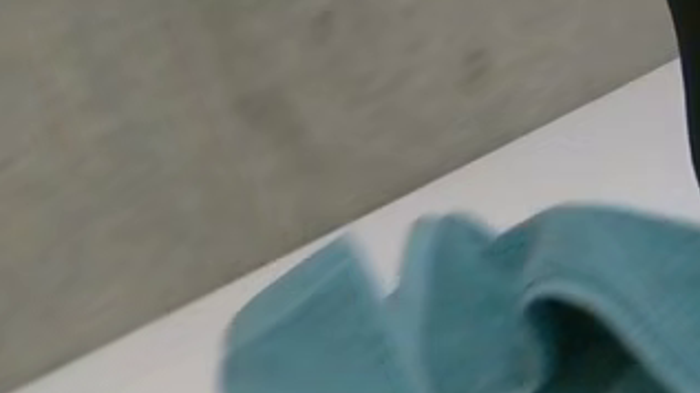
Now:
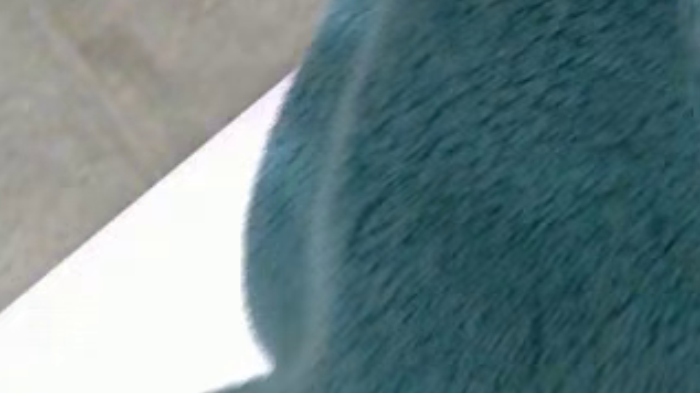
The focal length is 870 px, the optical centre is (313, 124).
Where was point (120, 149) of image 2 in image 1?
[247, 216]
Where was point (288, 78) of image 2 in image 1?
[431, 185]
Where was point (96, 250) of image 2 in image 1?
[198, 317]
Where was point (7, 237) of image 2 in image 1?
[111, 279]
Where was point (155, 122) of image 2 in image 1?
[288, 197]
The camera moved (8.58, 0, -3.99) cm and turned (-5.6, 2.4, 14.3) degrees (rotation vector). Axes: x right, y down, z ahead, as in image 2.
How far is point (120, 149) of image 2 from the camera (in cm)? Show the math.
Match in image 1: (247, 216)
Lens distortion: small
Corrected for the turn = (247, 216) rotated by (5.6, -2.4, -14.3) degrees = (225, 150)
Shift in x = 225 − 120 = 105 px
Pixels from centre = 225 − 313 = -88 px
Depth = (focal length × move right − pixels from centre × move ahead) / shift = (870 × 8.58 − (-88) × (-3.99)) / 105 = (7464.6 − 351.12) / 105 = 7113.48 / 105 = 67.7 cm
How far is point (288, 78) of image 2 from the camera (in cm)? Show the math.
Match in image 1: (431, 185)
Lens distortion: small
Corrected for the turn = (431, 185) rotated by (5.6, -2.4, -14.3) degrees = (395, 74)
Shift in x = 395 − 288 = 107 px
Pixels from centre = 395 − 313 = 82 px
Depth = (focal length × move right − pixels from centre × move ahead) / shift = (870 × 8.58 − 82 × (-3.99)) / 107 = (7464.6 − (-327.18)) / 107 = 7791.78 / 107 = 72.8 cm
